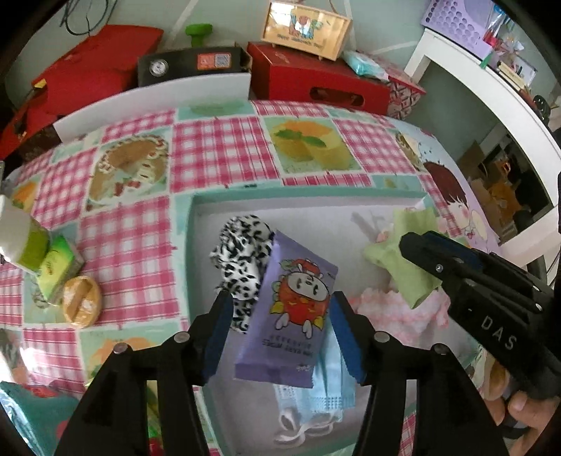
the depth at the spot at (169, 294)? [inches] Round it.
Estimated at 6 in.

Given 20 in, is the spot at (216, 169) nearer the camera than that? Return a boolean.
True

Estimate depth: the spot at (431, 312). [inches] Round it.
It's about 6 in away.

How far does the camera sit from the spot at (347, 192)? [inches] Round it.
The depth is 8 in.

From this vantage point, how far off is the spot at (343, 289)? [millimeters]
Depth: 190 mm.

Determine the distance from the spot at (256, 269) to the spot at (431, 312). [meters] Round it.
Just about 0.16 m.

